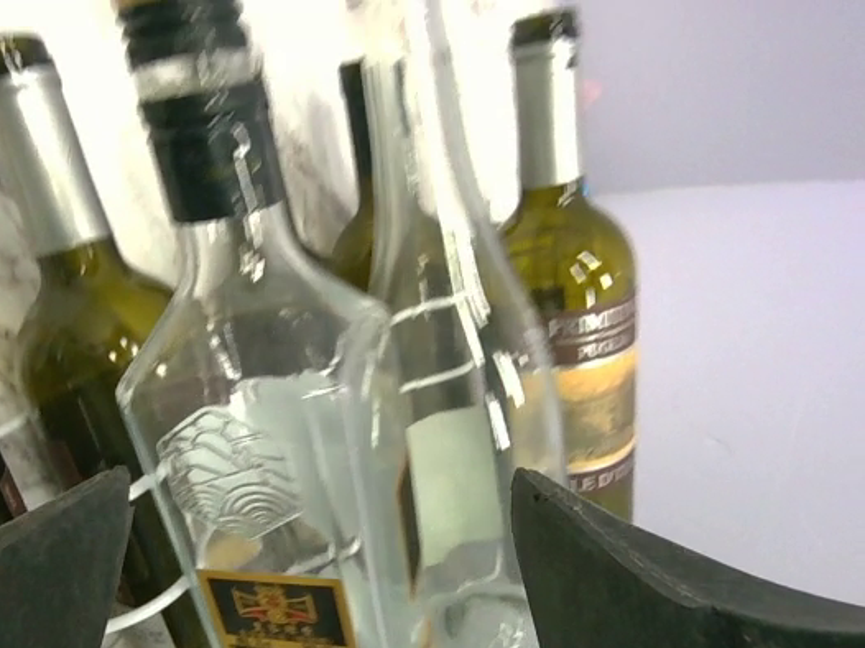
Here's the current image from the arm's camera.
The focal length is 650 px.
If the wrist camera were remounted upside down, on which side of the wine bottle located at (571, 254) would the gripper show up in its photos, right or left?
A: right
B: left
A
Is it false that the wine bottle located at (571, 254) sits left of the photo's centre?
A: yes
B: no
A
